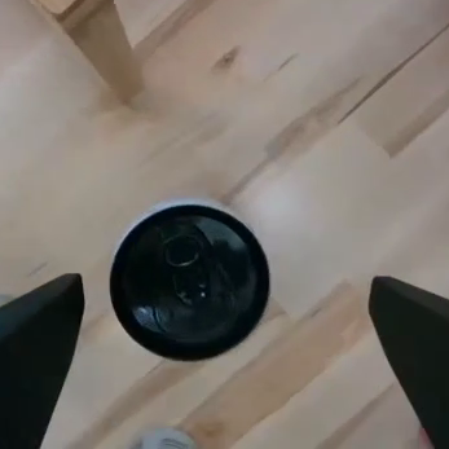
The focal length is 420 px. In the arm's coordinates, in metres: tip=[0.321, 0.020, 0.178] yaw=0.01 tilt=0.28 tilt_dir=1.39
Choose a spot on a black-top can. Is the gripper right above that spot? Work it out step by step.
Black-top can: at (189, 281)
Spot straight below the gripper: (215, 269)
Error right in the picture: about -0.009 m
Error up in the picture: about -0.004 m
Picture right, in the arm's axes = (cos(yaw), sin(yaw)) = (cos(0.01), sin(0.01)) = (1.000, 0.010)
Picture up, in the arm's axes = (-sin(yaw), cos(yaw)) = (-0.010, 1.000)
Move = error right * picture right + error up * picture up = -0.009 * (1.000, 0.010) + (-0.004) * (-0.010, 1.000) = (-0.009, -0.004) m
New position = tip + move = (0.321, 0.020) + (-0.009, -0.004) = (0.312, 0.016) m
Distance to move = sqrt((-0.009)^2 + (-0.004)^2) = 0.010 m
Lined up (within 0.02 m)? 0.010 < 0.02, so yes
